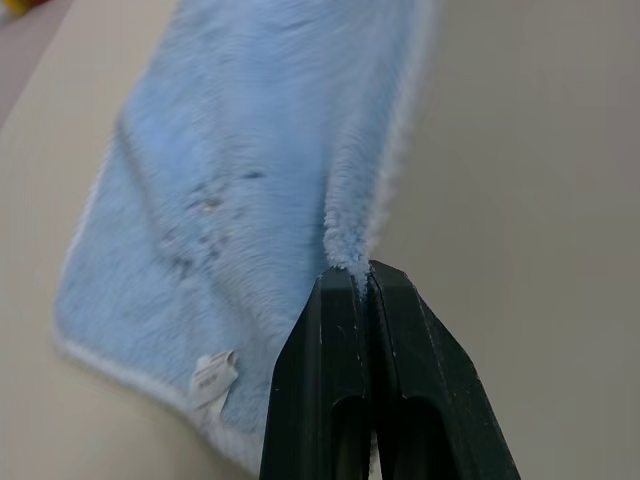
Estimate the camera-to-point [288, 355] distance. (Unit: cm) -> 6.7 centimetres.
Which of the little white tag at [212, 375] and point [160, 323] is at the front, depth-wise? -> The little white tag at [212, 375].
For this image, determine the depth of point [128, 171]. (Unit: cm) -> 21.1 centimetres.
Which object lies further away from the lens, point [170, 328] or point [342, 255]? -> Point [170, 328].
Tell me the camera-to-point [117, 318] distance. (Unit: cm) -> 17.2 centimetres.
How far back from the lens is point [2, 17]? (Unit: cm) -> 44.5 centimetres.
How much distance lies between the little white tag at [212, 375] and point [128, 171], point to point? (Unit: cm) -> 13.6 centimetres.
